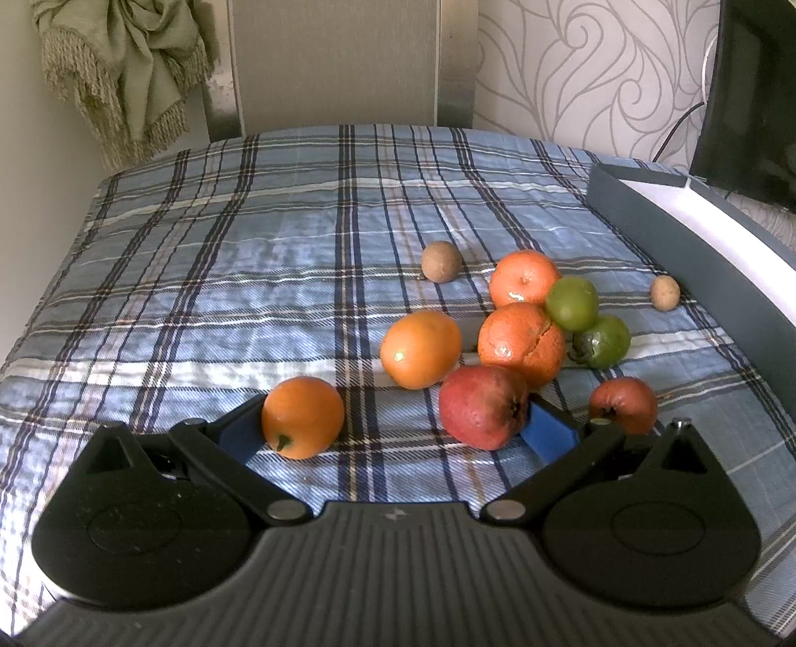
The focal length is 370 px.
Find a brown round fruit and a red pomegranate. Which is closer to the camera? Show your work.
Brown round fruit: pixel (441, 262), depth ~ 21.1 cm
Red pomegranate: pixel (484, 407), depth ~ 12.5 cm
Comparison: 12.5 < 21.1
Closer: red pomegranate
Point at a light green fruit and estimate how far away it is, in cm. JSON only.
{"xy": [572, 304], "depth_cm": 15.3}
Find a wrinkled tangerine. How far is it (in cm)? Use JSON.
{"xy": [521, 344], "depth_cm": 14.7}
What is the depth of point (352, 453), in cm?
13.7
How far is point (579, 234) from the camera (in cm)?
26.8
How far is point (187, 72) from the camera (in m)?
0.36
